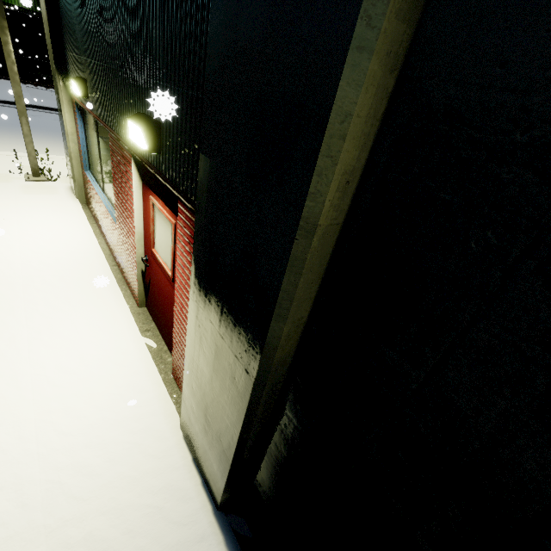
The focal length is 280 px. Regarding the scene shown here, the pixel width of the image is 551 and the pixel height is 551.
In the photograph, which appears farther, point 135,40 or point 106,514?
point 135,40

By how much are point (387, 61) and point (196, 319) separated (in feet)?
6.12

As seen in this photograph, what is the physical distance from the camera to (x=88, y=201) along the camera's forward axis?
23.4ft

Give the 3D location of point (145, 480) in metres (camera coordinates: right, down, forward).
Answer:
(-1.23, 1.96, 2.62)

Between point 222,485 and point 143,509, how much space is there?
0.80 metres

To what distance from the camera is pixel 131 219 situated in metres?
3.99

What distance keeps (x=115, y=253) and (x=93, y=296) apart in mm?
1214

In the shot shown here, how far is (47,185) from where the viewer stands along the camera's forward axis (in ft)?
25.1

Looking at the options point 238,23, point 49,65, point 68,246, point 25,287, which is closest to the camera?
point 238,23

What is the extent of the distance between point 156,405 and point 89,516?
1047 mm

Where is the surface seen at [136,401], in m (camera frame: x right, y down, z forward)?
(-1.49, 1.35, 2.95)

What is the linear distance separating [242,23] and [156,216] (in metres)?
2.76

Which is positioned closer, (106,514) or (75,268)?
(106,514)

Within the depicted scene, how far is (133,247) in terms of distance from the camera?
4.21 meters

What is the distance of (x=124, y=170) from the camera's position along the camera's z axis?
3797mm

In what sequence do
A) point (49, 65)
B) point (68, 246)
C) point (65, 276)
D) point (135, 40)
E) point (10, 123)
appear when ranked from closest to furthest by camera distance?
point (135, 40)
point (65, 276)
point (68, 246)
point (10, 123)
point (49, 65)

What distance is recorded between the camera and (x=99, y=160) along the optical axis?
5516mm

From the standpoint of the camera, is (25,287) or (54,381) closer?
(54,381)

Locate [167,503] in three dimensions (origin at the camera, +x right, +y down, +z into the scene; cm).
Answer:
(-99, 209, 253)

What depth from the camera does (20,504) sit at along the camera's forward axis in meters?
2.30

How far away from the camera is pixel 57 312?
13.3 ft

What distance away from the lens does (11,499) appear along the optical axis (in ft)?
7.61

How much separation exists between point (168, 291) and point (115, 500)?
2.14 metres
